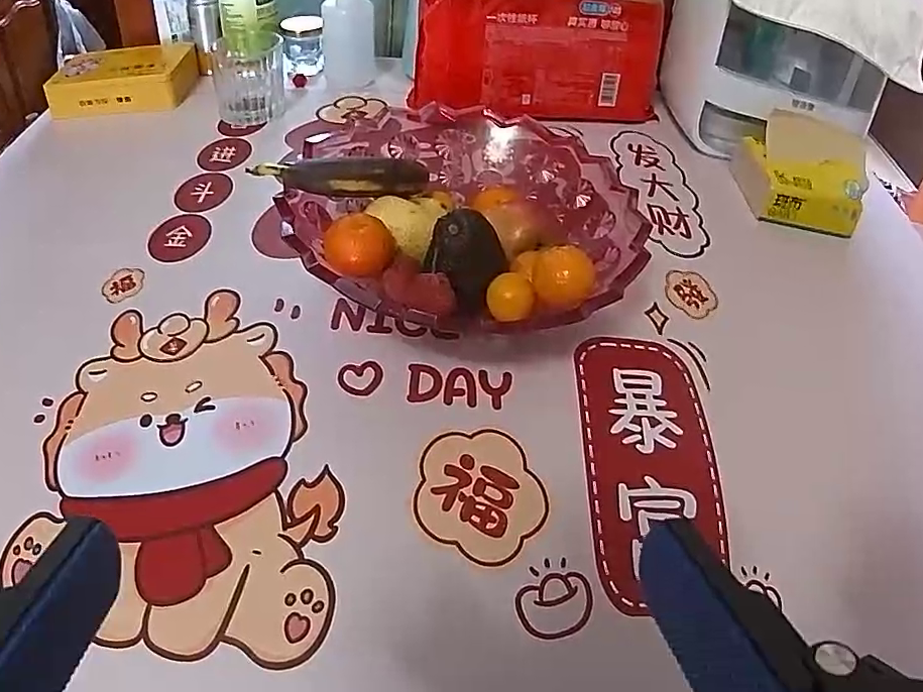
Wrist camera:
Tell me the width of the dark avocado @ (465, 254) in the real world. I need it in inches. about 1.7 in
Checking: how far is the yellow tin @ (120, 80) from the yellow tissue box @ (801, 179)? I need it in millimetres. about 772 mm
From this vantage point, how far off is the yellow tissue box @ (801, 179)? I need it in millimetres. about 513 mm
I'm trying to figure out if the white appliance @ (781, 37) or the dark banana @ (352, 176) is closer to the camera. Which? the dark banana
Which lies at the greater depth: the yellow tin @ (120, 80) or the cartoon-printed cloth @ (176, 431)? the yellow tin
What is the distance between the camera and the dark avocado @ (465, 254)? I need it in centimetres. about 38.6 cm
